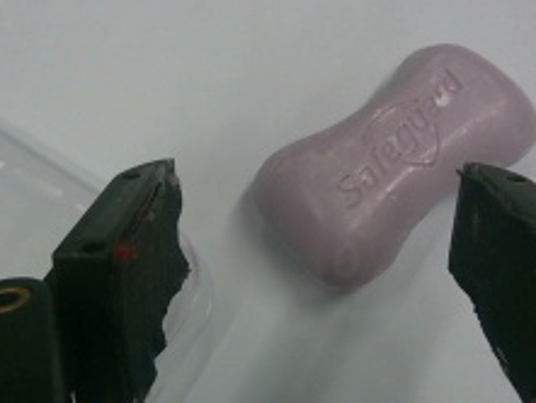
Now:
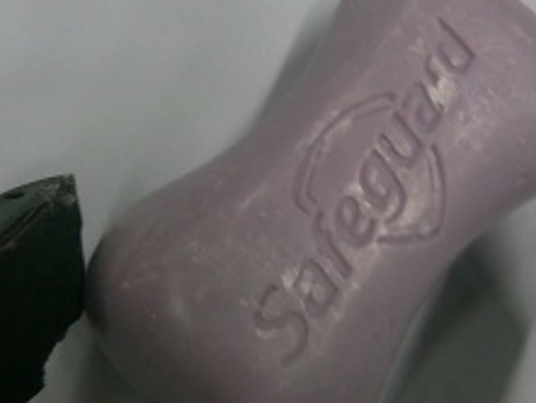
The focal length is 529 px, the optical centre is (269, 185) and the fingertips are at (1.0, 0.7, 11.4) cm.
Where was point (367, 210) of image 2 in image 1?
[397, 148]
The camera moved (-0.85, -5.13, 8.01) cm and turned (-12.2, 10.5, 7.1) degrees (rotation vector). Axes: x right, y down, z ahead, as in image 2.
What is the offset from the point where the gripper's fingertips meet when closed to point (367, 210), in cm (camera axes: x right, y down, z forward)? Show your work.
Match in image 1: (397, 148)
Lens distortion: small
Corrected for the turn = (397, 148) rotated by (12.2, -10.5, -7.1) degrees = (288, 24)
Parallax in y = 24 - 210 = -186 px
Pixels from centre = 24 - 185 = -161 px
Depth = (focal length × move down - pixels from centre × move ahead) / parallax = (529 × (-5.13) - (-161) × 8.01) / (-186) = (-2713.77 - (-1289.61)) / (-186) = -1424.16 / (-186) = 7.7 cm
Right of the camera = (x - centre x) × depth / focal length = (367 - 269) × 7.7 / 529 = 1.4 cm
Down from the camera = (y - centre y) × depth / focal length = (210 - 185) × 7.7 / 529 = 0.4 cm
From the fingertips = (right, down, depth) - fingertips = (1.4, 0.4, 7.7) - (1.0, 0.7, 11.4) = (0.4, -0.3, -3.7) cm
Is that point where the fingertips would close? maybe
